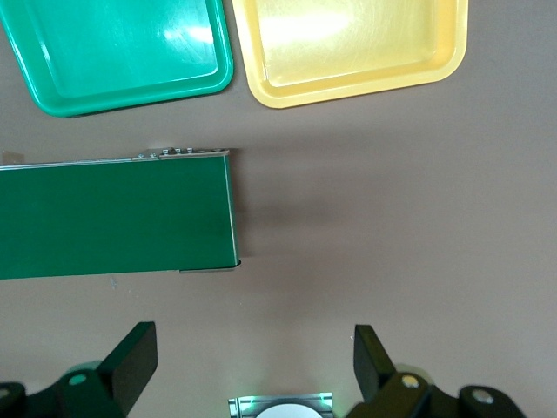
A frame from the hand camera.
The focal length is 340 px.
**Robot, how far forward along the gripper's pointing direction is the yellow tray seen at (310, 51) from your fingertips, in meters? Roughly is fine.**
0.29 meters.

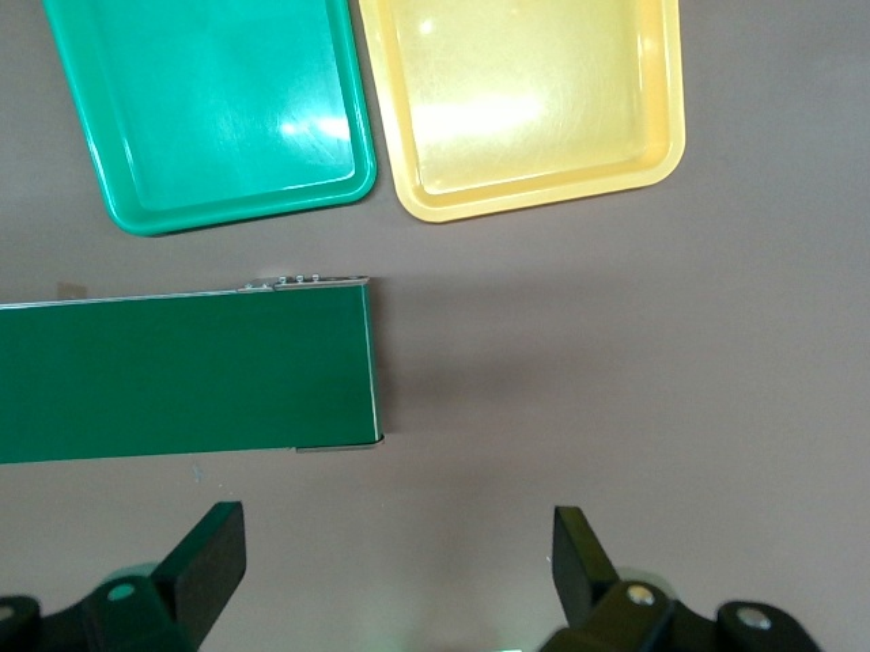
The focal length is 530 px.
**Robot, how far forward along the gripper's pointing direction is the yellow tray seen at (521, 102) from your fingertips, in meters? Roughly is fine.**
0.35 meters.

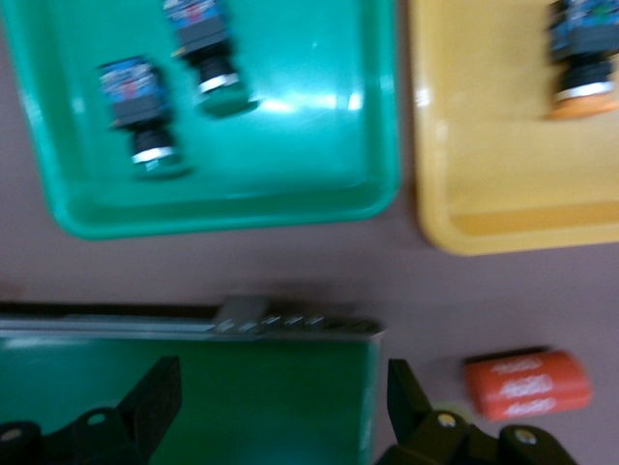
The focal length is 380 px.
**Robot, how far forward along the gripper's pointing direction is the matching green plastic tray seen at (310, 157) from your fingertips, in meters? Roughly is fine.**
0.13 meters.

